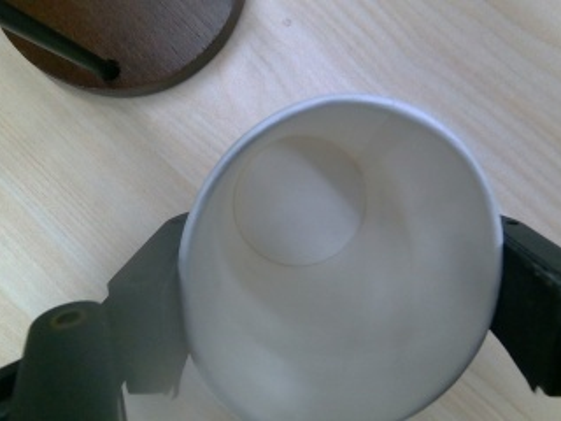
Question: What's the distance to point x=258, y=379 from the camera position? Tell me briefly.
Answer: From the lens, point x=258, y=379 is about 3.3in away.

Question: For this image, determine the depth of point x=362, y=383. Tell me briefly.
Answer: From the lens, point x=362, y=383 is about 3.4in away.

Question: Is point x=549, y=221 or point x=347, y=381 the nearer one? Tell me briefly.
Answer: Point x=549, y=221 and point x=347, y=381 differ in depth, and the closer of them is point x=347, y=381.

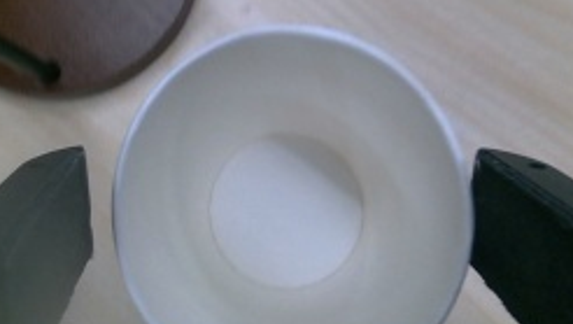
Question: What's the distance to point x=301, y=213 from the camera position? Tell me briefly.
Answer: From the lens, point x=301, y=213 is about 6.9in away.

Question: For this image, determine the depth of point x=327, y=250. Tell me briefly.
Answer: From the lens, point x=327, y=250 is about 6.9in away.

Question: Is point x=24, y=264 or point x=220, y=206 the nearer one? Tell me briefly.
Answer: Point x=24, y=264 and point x=220, y=206 differ in depth, and the closer of them is point x=24, y=264.

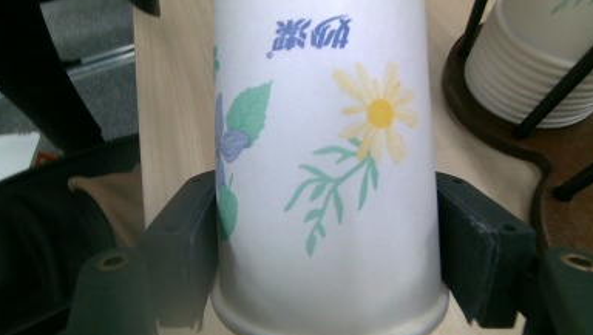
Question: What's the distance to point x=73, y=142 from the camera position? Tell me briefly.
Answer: From the lens, point x=73, y=142 is about 17.2in away.

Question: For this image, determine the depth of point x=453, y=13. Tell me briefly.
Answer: From the lens, point x=453, y=13 is about 9.7in away.

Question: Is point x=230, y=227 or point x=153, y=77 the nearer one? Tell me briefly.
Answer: Point x=230, y=227 and point x=153, y=77 differ in depth, and the closer of them is point x=230, y=227.

